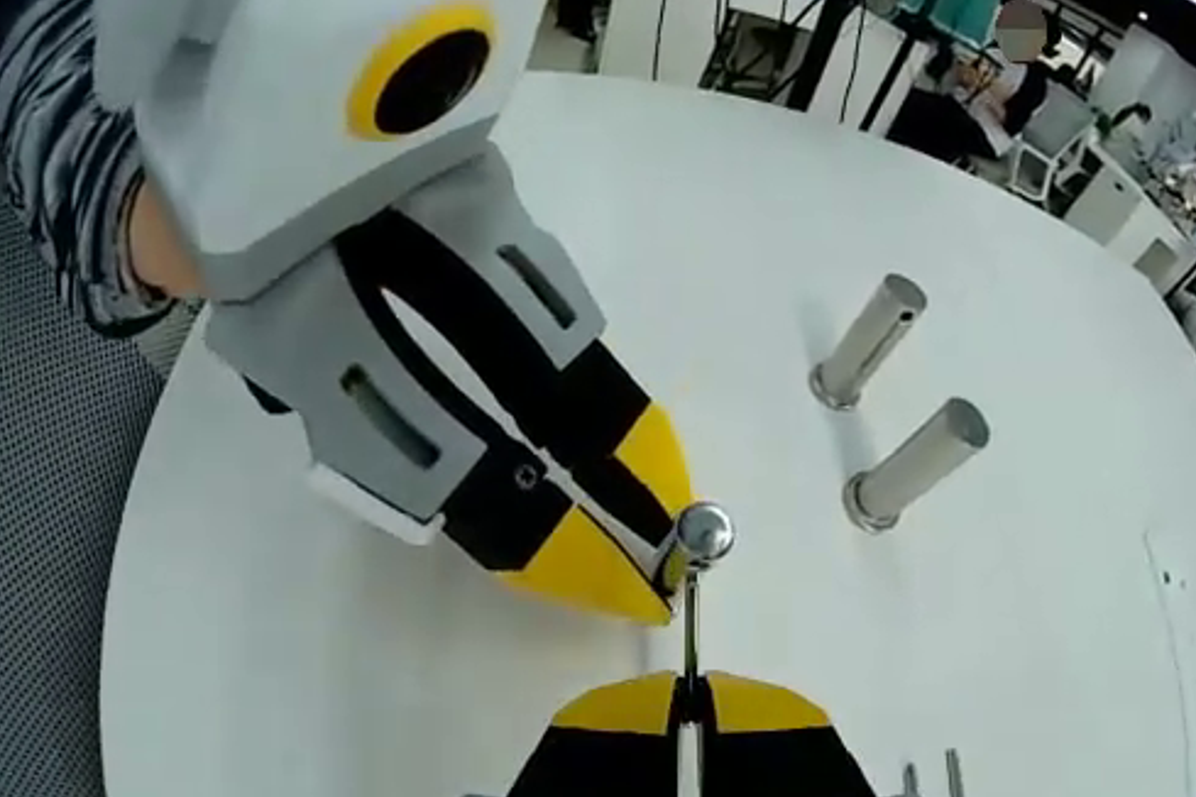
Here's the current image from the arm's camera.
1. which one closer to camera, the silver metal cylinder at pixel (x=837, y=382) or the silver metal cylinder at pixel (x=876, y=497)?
The silver metal cylinder at pixel (x=876, y=497), I think.
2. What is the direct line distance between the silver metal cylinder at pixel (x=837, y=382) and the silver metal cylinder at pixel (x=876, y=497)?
5.5 cm or so.
